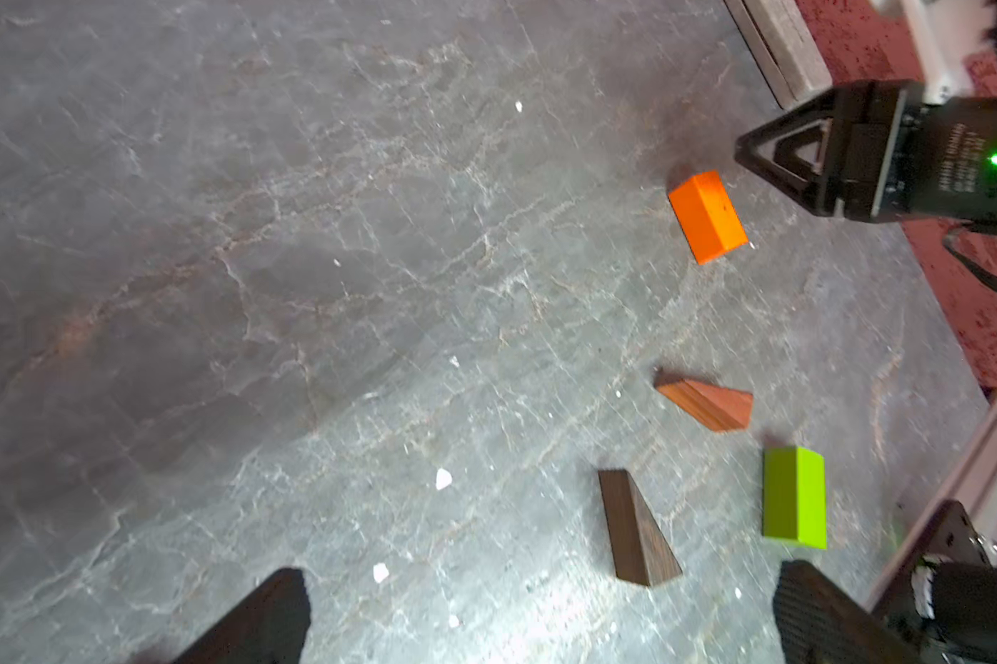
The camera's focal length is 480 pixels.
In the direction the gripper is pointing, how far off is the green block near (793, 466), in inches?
about 7.8 inches
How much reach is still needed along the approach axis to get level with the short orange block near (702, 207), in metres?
about 0.305 metres
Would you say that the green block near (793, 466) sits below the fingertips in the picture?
no
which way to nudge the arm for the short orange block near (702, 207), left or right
right
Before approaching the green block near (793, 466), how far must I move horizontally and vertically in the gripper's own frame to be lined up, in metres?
0.179 metres to the right, 0.157 metres down
